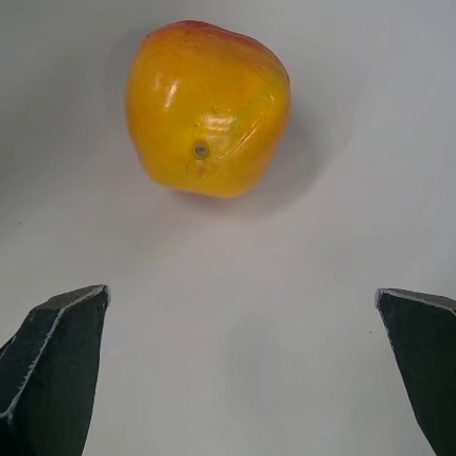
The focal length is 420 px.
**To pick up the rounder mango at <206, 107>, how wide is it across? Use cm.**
6.1 cm

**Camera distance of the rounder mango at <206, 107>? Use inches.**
5.9 in

